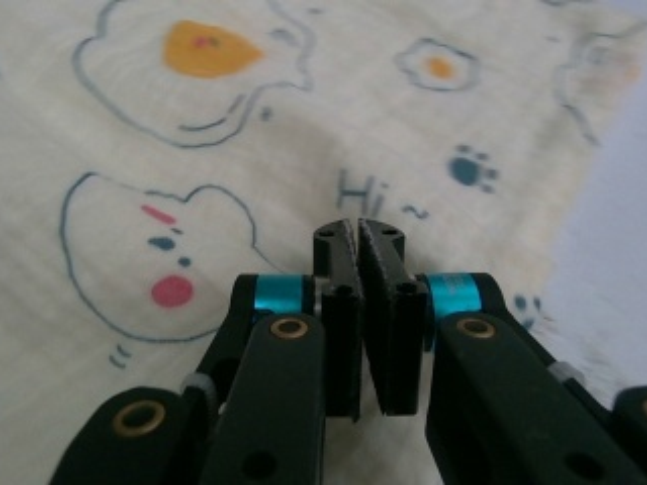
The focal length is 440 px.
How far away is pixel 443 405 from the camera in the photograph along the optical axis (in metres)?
0.07

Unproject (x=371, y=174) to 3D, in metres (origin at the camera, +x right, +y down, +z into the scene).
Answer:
(0.014, -0.020, 0.131)

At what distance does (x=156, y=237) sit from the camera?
0.11 m

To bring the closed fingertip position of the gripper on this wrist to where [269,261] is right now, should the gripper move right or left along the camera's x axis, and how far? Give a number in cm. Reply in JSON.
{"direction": "left", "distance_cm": 1.9}

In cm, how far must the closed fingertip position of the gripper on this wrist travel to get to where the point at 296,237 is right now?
1.5

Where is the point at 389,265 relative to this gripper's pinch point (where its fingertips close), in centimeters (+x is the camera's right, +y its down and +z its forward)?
(0.7, -0.2, -2.9)

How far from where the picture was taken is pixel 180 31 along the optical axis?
150 mm

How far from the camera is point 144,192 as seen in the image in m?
0.12

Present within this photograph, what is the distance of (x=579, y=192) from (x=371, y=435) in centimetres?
10.4

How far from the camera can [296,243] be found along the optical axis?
0.382 feet

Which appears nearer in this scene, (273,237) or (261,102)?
(273,237)

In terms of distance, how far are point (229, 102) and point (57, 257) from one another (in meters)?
0.07

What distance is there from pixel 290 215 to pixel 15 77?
0.10 meters

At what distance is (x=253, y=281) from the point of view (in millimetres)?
84

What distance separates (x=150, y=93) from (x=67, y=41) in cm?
3.7

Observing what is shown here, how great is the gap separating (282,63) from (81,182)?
2.97 inches

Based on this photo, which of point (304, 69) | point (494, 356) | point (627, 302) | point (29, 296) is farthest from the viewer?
point (304, 69)

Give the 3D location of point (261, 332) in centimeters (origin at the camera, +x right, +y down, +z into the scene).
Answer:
(-1.0, 1.4, 6.8)

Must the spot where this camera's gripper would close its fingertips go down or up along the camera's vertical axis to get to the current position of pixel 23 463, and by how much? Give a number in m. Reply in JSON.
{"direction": "down", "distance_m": 0.038}

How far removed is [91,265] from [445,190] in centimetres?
9.9

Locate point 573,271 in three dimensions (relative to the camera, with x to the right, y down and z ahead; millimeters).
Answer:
(70, 8, 125)

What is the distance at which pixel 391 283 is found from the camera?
0.259ft

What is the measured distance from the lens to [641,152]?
152 mm

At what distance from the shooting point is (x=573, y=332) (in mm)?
116

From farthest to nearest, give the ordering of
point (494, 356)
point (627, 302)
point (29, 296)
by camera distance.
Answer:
point (627, 302)
point (29, 296)
point (494, 356)

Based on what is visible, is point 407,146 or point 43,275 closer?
point 43,275

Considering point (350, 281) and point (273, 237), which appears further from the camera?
point (273, 237)
